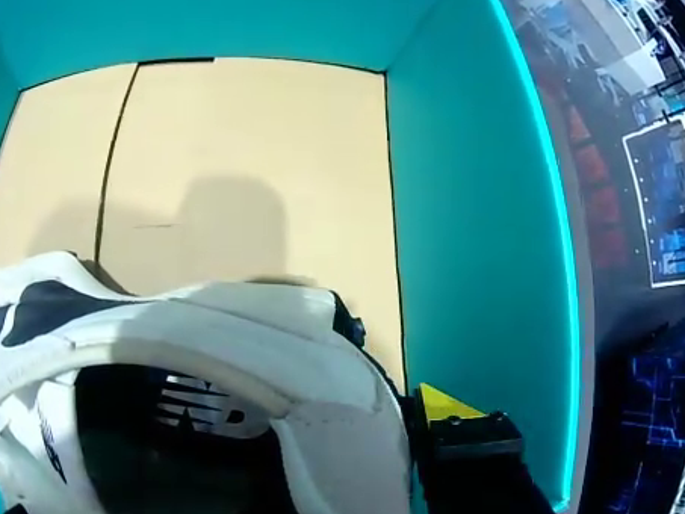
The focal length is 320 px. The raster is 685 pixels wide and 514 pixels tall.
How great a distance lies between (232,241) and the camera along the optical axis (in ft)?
0.638

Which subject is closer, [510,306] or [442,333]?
[510,306]

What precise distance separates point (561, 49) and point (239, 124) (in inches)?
23.02

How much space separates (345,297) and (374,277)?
24 mm

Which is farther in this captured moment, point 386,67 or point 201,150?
point 386,67

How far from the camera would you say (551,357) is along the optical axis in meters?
0.097

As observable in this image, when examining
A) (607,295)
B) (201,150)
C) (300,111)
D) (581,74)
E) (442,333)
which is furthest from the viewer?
(581,74)

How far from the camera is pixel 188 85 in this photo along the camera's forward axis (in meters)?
0.196

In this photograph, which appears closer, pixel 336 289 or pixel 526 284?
pixel 526 284

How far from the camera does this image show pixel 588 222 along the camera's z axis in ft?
1.070

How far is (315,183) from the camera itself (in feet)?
0.705

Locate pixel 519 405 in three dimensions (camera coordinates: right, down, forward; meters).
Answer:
(0.073, 0.064, 0.111)

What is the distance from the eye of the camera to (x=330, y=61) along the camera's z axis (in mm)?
227

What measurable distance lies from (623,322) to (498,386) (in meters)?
0.400

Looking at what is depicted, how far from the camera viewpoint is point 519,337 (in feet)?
0.376

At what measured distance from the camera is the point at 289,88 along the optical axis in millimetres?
219

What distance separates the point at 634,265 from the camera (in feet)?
1.193

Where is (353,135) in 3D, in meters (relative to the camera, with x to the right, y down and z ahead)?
(0.006, -0.091, 0.228)

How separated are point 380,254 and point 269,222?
0.078 metres

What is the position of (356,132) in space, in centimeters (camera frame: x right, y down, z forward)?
(0.8, -9.4, 23.0)

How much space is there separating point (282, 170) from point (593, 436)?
0.493 m

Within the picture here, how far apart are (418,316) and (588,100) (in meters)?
0.533

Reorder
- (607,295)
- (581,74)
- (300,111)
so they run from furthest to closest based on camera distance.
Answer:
(581,74) → (607,295) → (300,111)
